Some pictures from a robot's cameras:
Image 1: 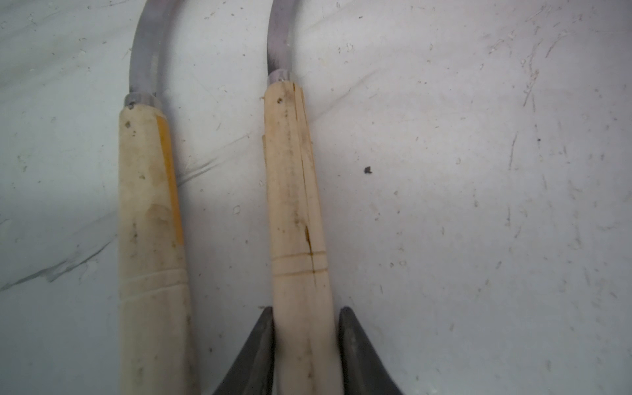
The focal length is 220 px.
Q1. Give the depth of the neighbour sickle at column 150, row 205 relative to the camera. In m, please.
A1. Approximately 0.094 meters.

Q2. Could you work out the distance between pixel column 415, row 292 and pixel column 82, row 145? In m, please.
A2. That's roughly 0.191 meters.

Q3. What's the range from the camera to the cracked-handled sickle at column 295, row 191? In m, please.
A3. Estimated at 0.093 meters.

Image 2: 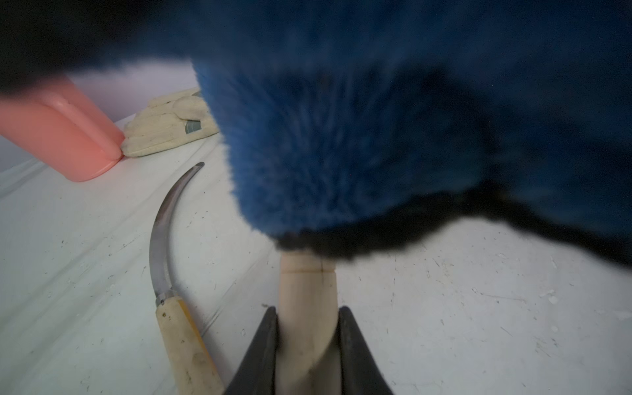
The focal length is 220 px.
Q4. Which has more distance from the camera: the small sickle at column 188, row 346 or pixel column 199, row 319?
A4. pixel column 199, row 319

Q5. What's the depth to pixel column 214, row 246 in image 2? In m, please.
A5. Roughly 0.221 meters from the viewpoint.

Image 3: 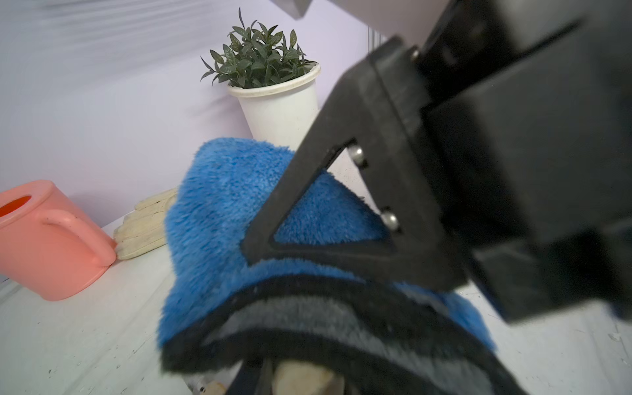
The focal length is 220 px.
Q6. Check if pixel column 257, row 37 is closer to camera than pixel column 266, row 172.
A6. no

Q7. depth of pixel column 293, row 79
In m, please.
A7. It's roughly 0.339 meters from the lens.

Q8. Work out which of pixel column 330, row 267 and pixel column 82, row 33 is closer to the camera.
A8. It looks like pixel column 330, row 267 is nearer.

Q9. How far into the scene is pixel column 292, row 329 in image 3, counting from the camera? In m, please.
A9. I'd estimate 0.070 meters.

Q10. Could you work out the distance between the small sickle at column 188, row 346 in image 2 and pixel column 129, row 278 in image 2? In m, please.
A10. Looks like 0.114 meters.

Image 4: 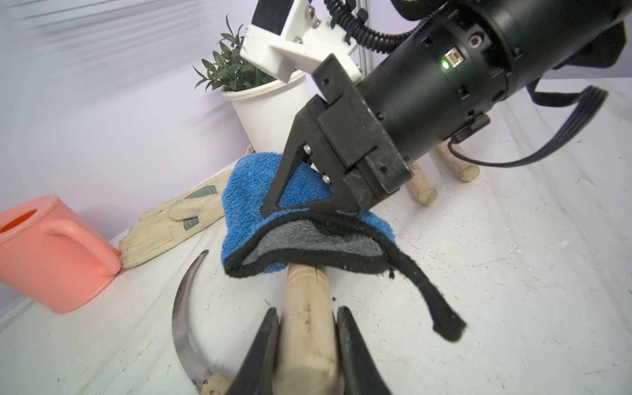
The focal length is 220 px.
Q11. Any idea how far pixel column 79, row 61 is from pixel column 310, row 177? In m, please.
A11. Roughly 0.439 meters.

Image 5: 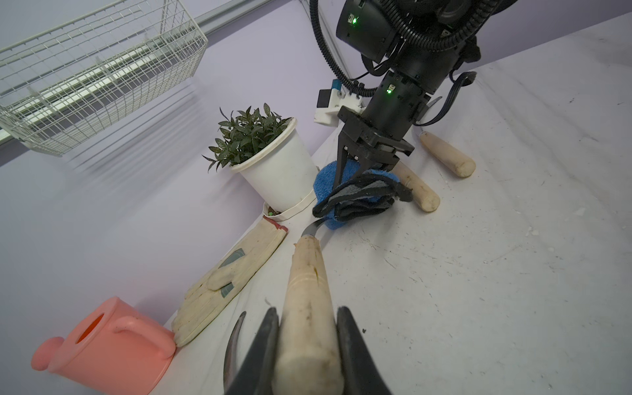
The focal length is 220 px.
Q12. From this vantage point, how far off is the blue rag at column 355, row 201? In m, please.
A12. Close to 0.293 meters.

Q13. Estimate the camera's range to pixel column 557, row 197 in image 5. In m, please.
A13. Depth: 0.207 meters.

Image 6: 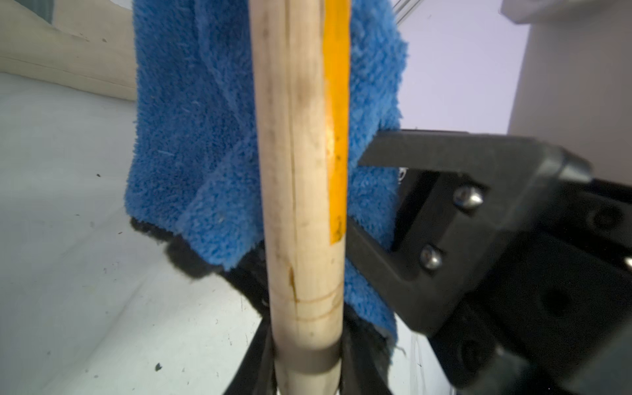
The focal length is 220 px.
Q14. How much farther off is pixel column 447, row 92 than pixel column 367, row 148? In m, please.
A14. Pixel column 447, row 92 sits 0.490 meters further back.

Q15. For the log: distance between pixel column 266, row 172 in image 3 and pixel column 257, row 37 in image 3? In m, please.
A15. Looks like 0.349 meters.

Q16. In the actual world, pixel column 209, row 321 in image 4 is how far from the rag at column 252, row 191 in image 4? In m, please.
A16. 0.155 meters or so.

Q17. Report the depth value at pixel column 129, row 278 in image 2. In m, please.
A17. I'd say 0.219 meters.

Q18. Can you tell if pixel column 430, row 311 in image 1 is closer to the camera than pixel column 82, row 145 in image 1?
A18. yes

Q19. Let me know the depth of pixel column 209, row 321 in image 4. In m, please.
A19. It's roughly 0.234 meters from the lens.

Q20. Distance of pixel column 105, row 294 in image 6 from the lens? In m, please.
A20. Depth: 0.154 meters.

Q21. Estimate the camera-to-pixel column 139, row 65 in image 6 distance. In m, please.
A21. The depth is 0.093 meters.

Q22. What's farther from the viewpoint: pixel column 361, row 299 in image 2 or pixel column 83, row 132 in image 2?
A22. Pixel column 83, row 132 in image 2 is the farther one.

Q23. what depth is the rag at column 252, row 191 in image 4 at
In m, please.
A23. It's 0.169 meters away.

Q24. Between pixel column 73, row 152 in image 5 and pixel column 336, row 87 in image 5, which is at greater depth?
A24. Pixel column 73, row 152 in image 5 is the farther one.

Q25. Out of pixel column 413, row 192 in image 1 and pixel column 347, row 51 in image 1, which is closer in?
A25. Should be pixel column 413, row 192 in image 1.

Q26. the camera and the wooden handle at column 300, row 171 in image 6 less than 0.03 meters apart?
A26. no

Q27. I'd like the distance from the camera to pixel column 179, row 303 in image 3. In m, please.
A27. The camera is 0.088 meters from pixel column 179, row 303 in image 3.

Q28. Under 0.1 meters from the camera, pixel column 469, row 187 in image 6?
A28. yes

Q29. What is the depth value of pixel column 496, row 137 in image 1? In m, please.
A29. That's 0.116 meters.

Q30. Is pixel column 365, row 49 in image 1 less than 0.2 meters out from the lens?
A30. yes

